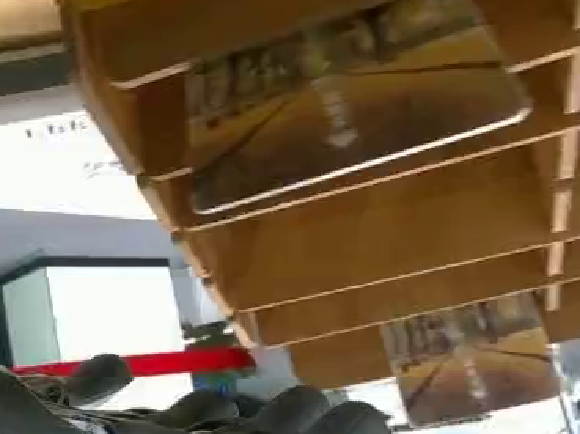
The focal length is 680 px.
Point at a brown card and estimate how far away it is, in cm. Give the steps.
Position in the image: (385, 84)
Endpoints: (189, 139), (496, 46)
Size in the image = √((496 - 189)² + (139 - 46)²) = 321 px
Physical size ≈ 5.5 cm
Depth = focal length × physical size / size in the image = 680 × 5.5 / 321 = 11.7 cm
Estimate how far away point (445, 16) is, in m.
0.12
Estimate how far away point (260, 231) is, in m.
0.23
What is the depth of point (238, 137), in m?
0.12
